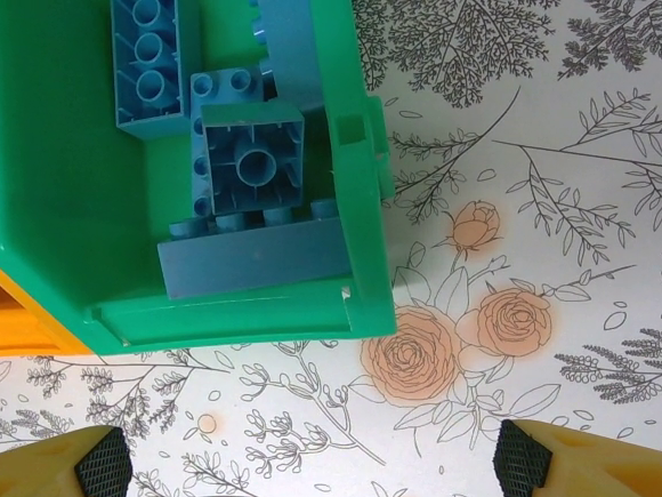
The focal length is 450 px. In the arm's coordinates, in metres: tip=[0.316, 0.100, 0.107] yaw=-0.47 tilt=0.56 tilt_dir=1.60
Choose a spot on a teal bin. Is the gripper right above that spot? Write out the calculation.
Teal bin: at (362, 206)
Going straight down, the gripper lands at: (375, 369)
Gap right in the picture ≈ 0.009 m (as if seen from straight overhead; perspective puts the point's pixel left of the landing spot)
Gap up in the picture ≈ 0.054 m
Picture right, in the arm's axes = (cos(yaw), sin(yaw)) = (cos(-0.47), sin(-0.47)) = (0.892, -0.453)
Picture up, in the arm's axes = (-sin(yaw), cos(yaw)) = (0.453, 0.892)
Move = gap right · picture right + gap up · picture up = 0.009 · (0.892, -0.453) + 0.054 · (0.453, 0.892) = (0.032, 0.044) m
Target = tip + move = (0.316, 0.100) + (0.032, 0.044) = (0.348, 0.144) m
Length of the move = √(0.032² + 0.044²) = 0.054 m
Lined up (within 0.02 m)? 0.054 ≥ 0.02, so no
